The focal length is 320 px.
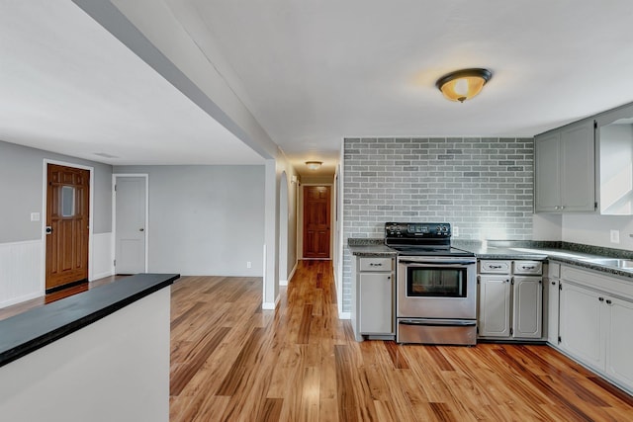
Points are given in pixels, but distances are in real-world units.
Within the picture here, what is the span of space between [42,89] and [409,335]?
365cm

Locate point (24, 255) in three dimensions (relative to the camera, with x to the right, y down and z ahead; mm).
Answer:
(-4042, 616, 4391)

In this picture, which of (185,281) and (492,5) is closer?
(492,5)

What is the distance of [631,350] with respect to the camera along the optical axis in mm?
2189

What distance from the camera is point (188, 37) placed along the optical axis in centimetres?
156

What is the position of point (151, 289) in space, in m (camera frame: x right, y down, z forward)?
(-0.73, 0.34, 1.40)

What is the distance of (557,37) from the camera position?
1591 millimetres

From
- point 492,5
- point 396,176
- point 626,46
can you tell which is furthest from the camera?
point 396,176

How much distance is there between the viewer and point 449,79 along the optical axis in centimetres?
204

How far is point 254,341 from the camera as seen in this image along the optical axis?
10.2 ft

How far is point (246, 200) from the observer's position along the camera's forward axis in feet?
19.7

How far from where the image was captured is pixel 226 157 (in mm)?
5324

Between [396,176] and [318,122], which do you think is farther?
[396,176]

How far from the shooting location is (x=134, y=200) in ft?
19.9

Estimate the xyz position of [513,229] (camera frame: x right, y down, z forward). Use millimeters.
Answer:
(2283, 217, 3674)

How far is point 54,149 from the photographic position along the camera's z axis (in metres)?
4.55

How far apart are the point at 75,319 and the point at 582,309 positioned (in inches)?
133

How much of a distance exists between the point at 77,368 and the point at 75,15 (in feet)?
4.86

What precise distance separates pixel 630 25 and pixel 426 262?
6.94 feet

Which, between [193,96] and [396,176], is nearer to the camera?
[193,96]

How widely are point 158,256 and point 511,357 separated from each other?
18.9 feet

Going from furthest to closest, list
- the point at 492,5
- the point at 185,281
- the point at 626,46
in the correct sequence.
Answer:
the point at 185,281 > the point at 626,46 > the point at 492,5

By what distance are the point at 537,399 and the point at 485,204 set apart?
2.10 meters
